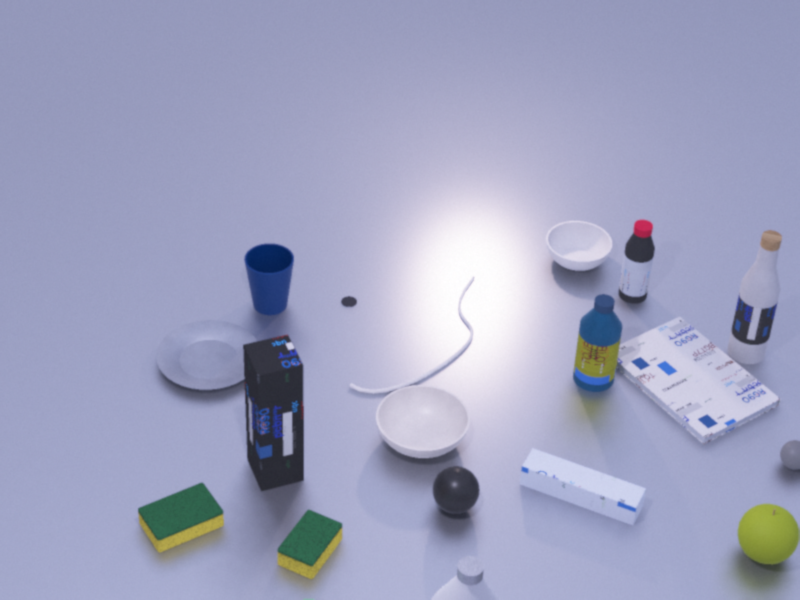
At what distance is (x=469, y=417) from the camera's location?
2450mm

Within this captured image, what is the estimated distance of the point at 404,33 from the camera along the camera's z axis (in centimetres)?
335.5

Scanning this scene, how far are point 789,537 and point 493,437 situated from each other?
1.511 feet

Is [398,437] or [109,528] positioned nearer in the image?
[109,528]

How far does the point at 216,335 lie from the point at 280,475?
13.27 inches

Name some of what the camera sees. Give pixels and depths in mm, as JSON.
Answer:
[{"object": "ball", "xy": [456, 490], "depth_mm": 2319}]

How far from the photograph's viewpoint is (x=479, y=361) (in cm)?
261.0

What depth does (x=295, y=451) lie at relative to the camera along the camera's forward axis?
7.732 ft

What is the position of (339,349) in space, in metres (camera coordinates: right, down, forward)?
(-0.095, 0.078, 2.621)

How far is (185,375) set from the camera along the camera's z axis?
100.43 inches

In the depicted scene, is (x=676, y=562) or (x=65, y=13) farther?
(x=65, y=13)

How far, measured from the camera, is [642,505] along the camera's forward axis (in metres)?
2.378

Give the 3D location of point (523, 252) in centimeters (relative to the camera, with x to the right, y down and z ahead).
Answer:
(20.9, -8.0, 282.4)

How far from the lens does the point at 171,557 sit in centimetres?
228.3

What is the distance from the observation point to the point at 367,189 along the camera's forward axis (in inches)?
116.03

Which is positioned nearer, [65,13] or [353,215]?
[353,215]

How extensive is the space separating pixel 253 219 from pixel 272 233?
2.02 inches

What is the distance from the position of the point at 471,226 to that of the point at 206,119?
22.43 inches
